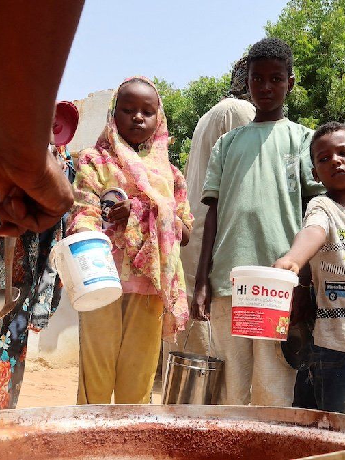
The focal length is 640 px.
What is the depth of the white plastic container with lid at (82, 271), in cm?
247.1
